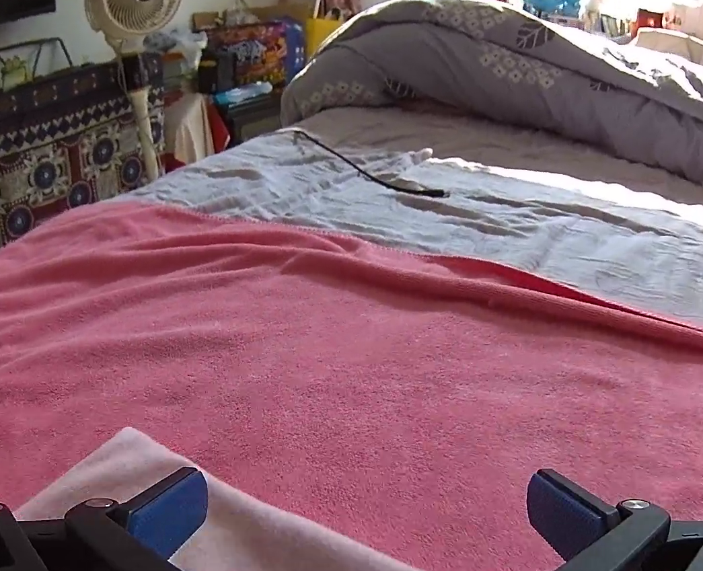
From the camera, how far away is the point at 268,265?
1.172ft

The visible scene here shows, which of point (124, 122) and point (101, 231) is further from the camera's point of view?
point (124, 122)

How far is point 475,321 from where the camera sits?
296mm

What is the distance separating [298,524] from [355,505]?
0.087 ft

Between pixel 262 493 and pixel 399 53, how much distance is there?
85.9cm

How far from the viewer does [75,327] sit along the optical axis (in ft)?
0.956

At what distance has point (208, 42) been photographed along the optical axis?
1.647 metres

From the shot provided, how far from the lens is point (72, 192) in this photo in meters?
1.261

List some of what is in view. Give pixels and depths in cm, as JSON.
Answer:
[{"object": "bed", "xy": [290, 354], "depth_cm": 26.5}]

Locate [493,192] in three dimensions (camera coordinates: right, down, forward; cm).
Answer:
(15.4, -10.5, 53.2)

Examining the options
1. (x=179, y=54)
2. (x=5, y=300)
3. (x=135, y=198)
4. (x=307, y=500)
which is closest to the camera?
(x=307, y=500)

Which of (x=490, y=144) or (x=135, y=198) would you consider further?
(x=490, y=144)

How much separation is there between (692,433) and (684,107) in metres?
0.676

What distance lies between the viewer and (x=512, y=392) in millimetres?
242

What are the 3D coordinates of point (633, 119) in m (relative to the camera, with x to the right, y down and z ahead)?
(0.444, -0.282, 0.689)

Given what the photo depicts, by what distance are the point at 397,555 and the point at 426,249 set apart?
0.887 ft

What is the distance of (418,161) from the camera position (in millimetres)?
623

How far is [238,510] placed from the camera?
165 mm
